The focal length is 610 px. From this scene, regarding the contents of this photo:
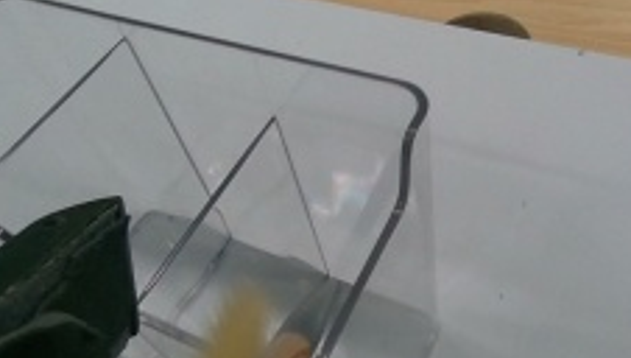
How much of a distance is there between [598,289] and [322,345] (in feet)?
0.415

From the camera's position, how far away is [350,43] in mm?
295

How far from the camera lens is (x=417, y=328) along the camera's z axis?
0.565ft

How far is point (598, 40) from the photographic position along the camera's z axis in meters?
0.293

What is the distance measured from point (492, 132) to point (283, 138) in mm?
115

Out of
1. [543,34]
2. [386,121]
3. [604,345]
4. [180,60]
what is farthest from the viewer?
[543,34]

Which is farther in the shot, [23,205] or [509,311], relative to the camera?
[509,311]

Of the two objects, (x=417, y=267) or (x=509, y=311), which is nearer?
(x=417, y=267)

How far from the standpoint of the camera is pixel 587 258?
20.0 centimetres

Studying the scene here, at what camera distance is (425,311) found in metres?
0.174

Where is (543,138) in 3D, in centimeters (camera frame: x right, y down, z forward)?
(9.1, -1.6, 23.6)

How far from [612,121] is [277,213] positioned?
0.148 m

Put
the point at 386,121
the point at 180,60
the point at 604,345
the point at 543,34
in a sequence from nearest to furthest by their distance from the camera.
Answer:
1. the point at 386,121
2. the point at 180,60
3. the point at 604,345
4. the point at 543,34

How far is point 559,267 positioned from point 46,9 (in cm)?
17.4

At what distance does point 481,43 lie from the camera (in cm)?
27.6

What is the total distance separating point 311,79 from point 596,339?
124 mm

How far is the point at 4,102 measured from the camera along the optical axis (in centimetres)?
17.8

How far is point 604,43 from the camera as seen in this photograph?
0.291 m

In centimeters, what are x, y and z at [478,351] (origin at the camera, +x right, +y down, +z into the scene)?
(5.2, 5.5, 18.8)

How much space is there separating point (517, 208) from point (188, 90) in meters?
0.125

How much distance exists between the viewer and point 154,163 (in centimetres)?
18.7

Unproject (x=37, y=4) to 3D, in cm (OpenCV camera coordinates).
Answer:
(-7.3, -4.6, 16.8)

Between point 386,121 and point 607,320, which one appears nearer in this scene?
point 386,121
